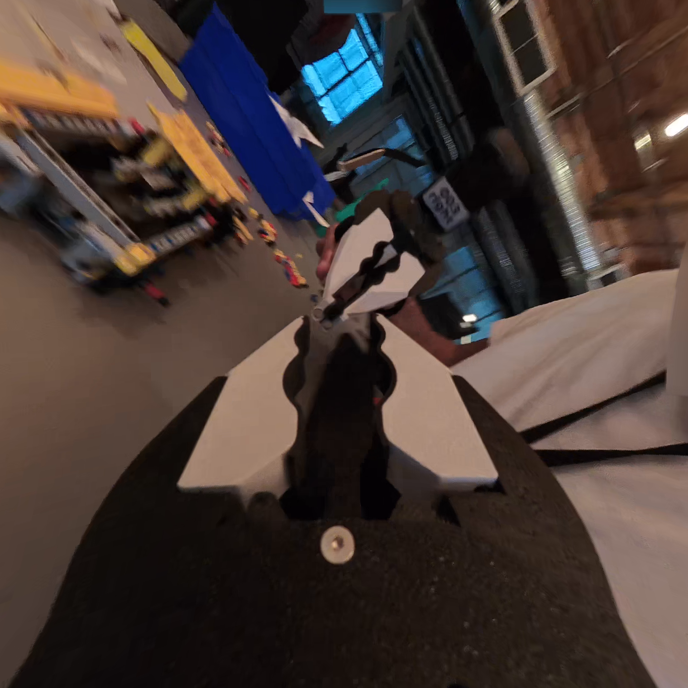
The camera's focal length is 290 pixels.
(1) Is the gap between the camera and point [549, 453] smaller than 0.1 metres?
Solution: no
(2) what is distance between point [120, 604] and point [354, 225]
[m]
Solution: Somewhere around 0.206 metres.
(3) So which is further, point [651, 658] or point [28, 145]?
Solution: Point [651, 658] is the more distant one.
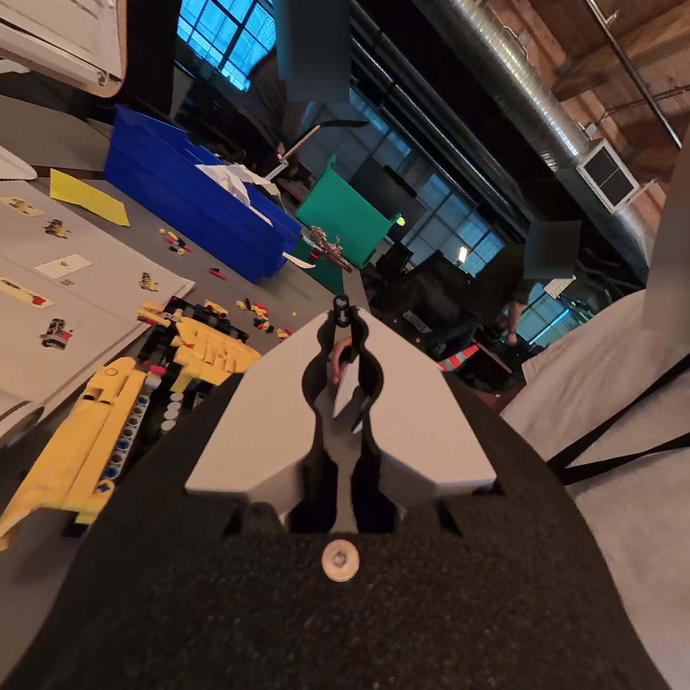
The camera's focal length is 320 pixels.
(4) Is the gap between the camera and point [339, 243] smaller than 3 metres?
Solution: yes
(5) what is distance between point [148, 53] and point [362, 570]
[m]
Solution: Somewhere around 1.657 metres.
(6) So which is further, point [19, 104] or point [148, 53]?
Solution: Point [148, 53] is the more distant one.
